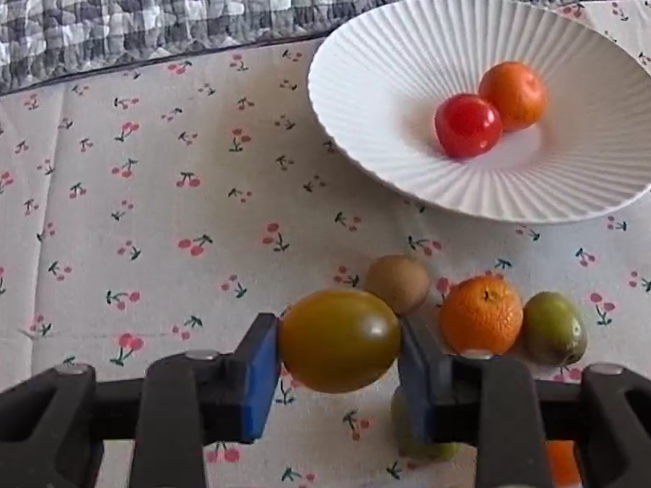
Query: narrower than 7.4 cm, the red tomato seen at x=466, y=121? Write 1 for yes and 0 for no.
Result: 1
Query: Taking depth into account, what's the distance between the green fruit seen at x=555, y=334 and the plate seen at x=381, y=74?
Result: 19.8 cm
